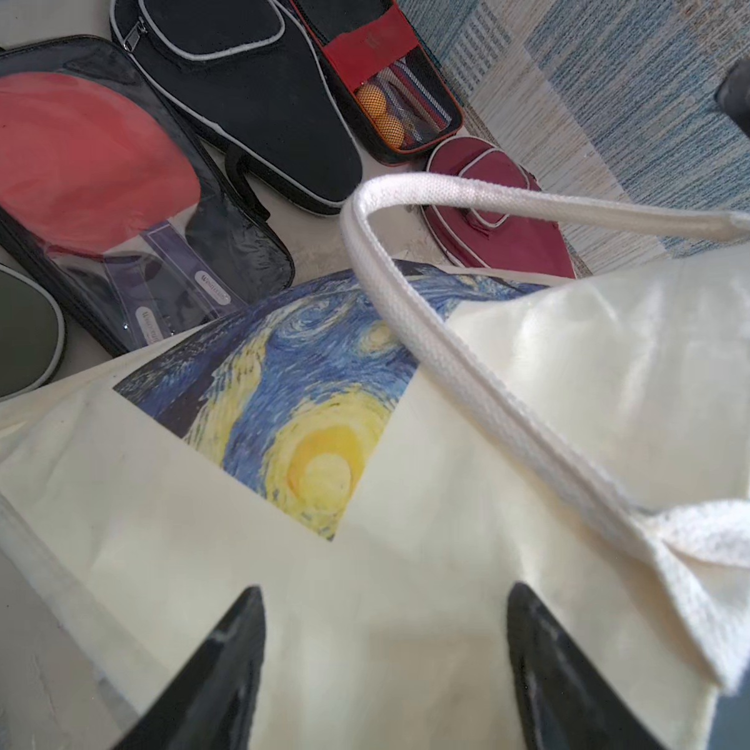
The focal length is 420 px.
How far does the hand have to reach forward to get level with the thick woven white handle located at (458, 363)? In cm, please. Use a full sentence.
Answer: The forward distance from the fingertips along the tool axis to the thick woven white handle located at (458, 363) is 5.8 centimeters.
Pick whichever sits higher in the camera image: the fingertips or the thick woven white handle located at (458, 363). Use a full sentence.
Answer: The thick woven white handle located at (458, 363) is higher in the camera image.
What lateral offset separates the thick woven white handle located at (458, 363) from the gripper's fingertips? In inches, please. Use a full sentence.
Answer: The lateral offset of the thick woven white handle located at (458, 363) from the gripper fingertips is 0.9 inches to the right.
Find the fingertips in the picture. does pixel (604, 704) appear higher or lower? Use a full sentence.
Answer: Pixel (604, 704) is lower in the picture.
